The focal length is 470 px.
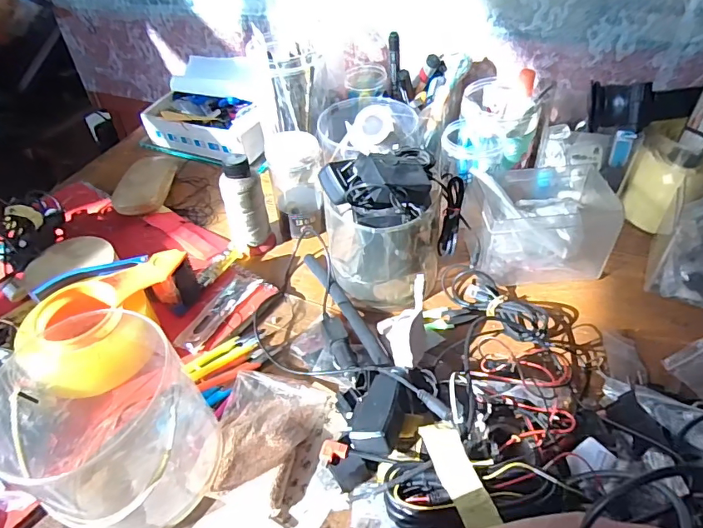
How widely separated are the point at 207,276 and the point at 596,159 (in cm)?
48.2

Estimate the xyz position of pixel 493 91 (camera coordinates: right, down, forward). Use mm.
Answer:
(195, -237, 656)

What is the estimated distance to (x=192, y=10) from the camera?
77.4 cm

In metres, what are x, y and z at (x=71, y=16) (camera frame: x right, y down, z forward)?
(-0.533, -0.471, 0.882)

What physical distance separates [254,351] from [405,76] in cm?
40.9

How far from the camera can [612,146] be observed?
0.577 meters

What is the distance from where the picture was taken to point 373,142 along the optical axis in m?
0.542

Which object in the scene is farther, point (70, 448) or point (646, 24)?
point (646, 24)

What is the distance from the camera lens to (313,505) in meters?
0.373

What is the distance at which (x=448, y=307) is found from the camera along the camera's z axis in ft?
1.712

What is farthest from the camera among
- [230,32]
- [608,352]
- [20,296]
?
[230,32]

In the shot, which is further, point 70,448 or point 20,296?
point 20,296

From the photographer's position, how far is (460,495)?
0.321m

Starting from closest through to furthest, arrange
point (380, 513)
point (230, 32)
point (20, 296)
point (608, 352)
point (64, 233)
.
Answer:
point (380, 513) → point (608, 352) → point (20, 296) → point (64, 233) → point (230, 32)

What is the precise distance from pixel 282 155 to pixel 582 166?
0.391m

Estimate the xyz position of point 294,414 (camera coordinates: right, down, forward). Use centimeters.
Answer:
(-5.2, 13.6, 42.4)

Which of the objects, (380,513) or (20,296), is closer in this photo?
(380,513)

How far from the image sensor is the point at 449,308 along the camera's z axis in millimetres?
522

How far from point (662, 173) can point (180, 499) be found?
0.594m

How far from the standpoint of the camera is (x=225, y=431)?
15.78 inches

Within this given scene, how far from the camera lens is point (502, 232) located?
1.729 feet

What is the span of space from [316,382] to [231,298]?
14.1 cm

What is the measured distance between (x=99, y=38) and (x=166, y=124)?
1.009ft
